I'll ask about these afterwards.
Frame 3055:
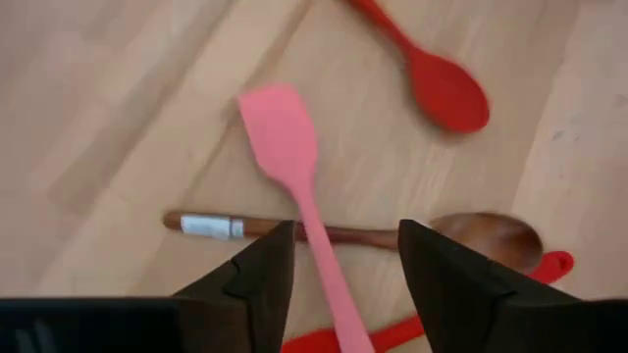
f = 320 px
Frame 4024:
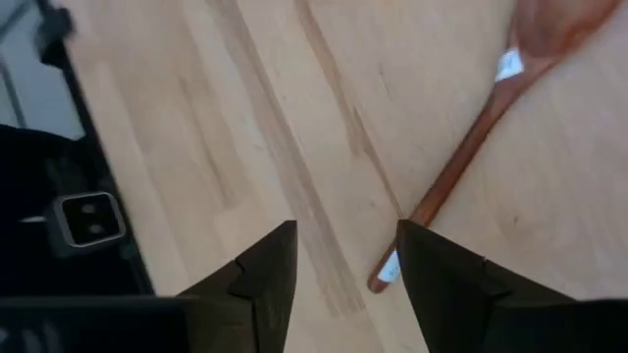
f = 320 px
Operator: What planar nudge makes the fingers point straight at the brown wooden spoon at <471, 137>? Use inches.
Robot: Jog 3.0 inches to the right and 0.6 inches up.
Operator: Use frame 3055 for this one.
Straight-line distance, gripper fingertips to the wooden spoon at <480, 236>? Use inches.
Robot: Estimated at 4.8 inches.
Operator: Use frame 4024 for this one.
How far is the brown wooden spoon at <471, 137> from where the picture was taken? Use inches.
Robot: About 7.0 inches.
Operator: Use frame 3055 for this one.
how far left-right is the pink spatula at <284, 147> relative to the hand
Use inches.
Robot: About 1.2 inches to the left, I think.
